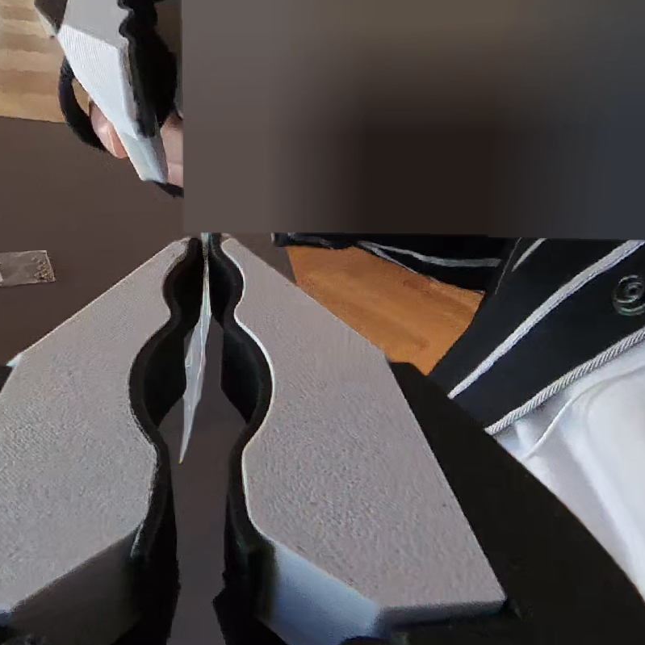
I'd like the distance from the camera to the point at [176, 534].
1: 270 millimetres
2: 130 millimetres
1
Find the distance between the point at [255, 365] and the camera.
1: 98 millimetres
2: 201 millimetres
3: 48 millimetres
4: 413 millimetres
1
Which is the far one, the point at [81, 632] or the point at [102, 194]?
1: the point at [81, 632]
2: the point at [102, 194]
2
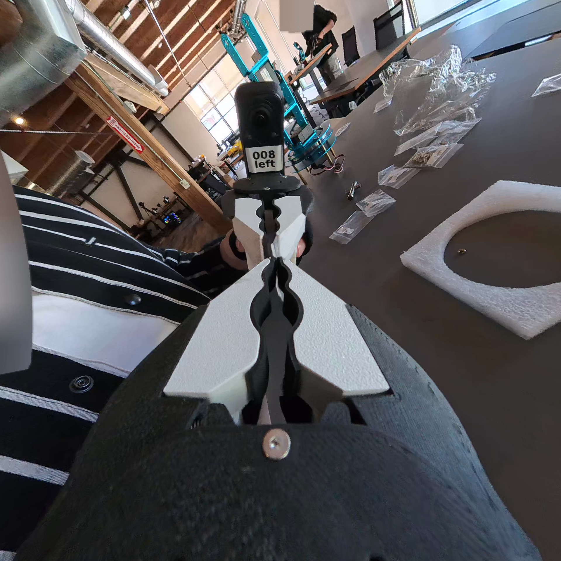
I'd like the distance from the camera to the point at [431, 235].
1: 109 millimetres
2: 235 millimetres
2
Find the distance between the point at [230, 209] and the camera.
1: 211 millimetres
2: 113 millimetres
1
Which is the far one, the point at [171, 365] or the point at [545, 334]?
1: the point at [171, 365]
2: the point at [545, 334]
2
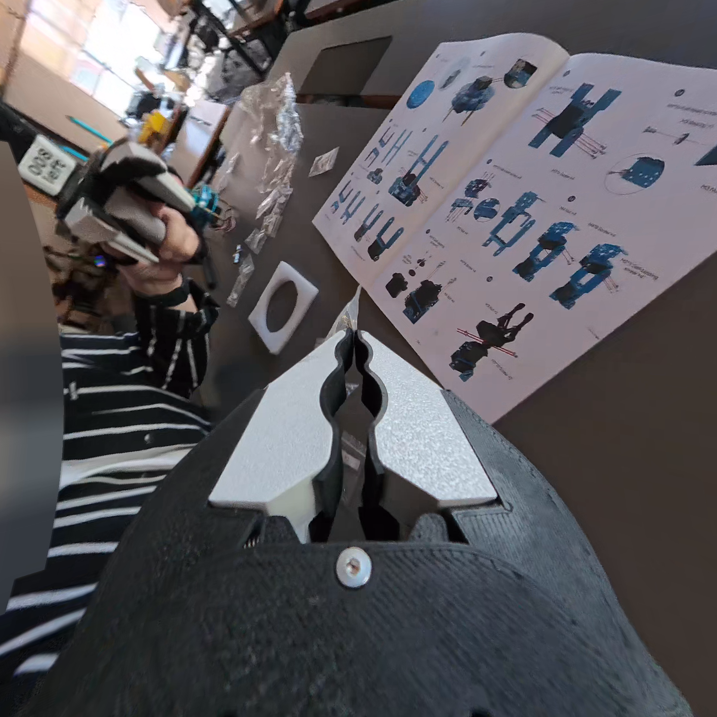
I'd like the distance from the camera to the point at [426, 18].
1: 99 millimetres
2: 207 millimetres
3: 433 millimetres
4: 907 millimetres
3
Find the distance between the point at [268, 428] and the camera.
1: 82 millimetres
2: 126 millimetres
1
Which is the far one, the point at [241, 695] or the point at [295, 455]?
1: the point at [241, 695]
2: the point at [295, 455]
2
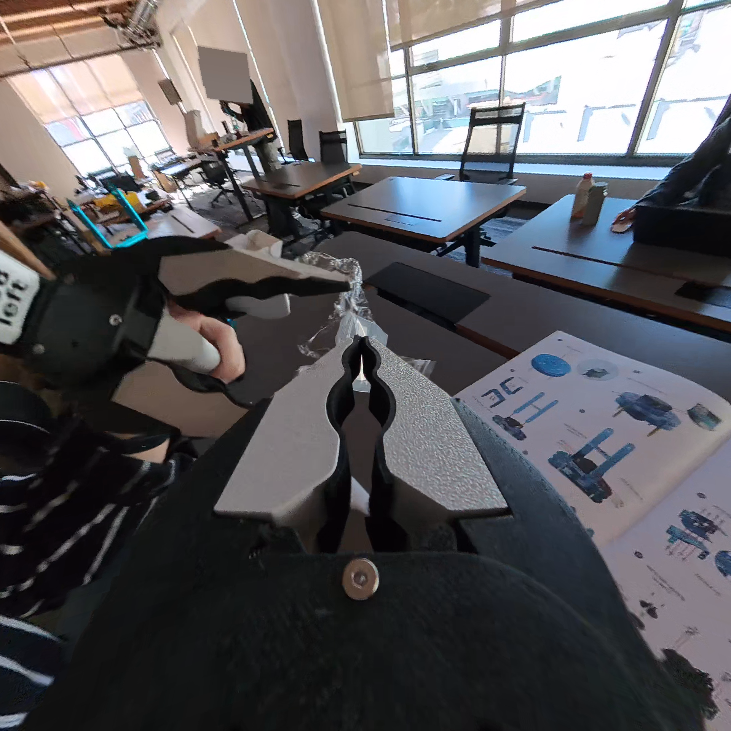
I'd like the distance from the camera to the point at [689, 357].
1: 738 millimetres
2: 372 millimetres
2
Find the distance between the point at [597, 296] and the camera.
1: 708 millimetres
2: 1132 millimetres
2
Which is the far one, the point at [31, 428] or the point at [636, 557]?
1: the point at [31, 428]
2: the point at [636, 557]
1
